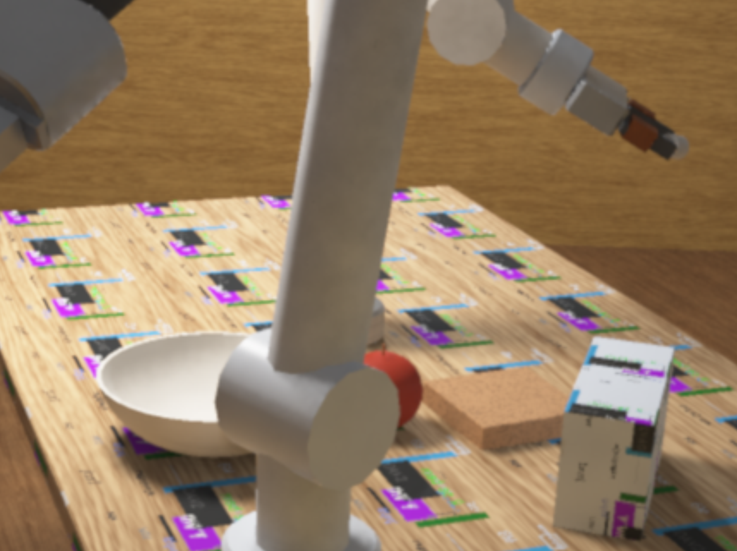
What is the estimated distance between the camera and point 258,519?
3.291 feet

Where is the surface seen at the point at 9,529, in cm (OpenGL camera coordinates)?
(-56.7, -40.1, -232.3)

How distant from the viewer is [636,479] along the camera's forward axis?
3.615ft

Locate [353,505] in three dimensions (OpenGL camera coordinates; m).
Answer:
(-0.012, -0.179, -1.149)

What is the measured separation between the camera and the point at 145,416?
1163 millimetres

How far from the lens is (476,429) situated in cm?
125.9

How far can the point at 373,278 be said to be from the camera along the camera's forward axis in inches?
37.78

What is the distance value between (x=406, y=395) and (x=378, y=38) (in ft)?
1.387

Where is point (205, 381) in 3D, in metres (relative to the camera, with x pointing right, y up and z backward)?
(-0.146, -0.095, -1.322)

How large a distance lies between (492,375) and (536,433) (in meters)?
0.102

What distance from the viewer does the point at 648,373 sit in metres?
1.182

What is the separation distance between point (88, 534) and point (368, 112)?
1.286 ft

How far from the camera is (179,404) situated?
51.18 inches

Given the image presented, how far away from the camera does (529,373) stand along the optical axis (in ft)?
4.495

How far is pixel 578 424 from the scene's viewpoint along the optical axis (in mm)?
1102

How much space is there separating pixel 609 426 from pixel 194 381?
40.1 centimetres
